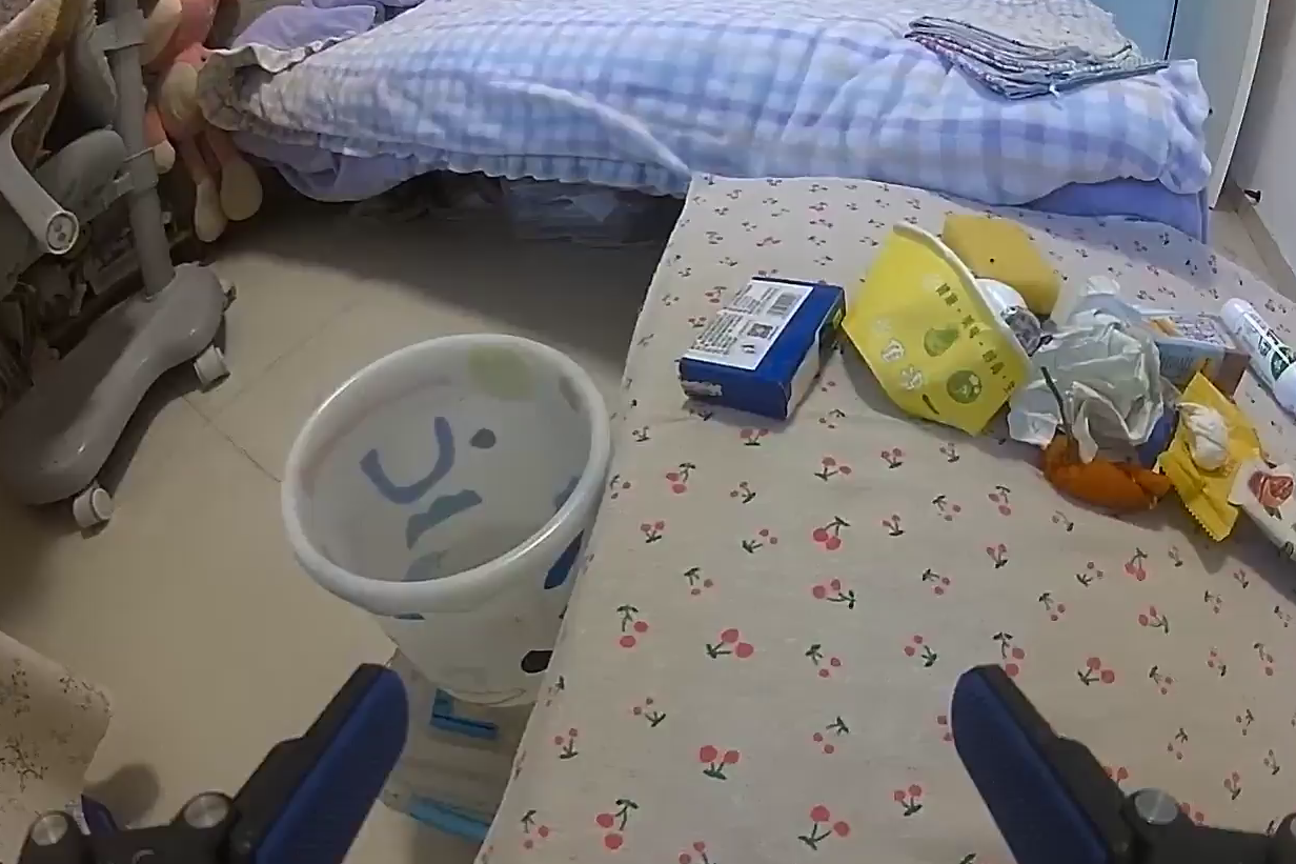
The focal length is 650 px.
Jaw opening for the blue box?
around 6.4 cm
Camera-wise, the blue box or the white bin, which is closer?
the blue box
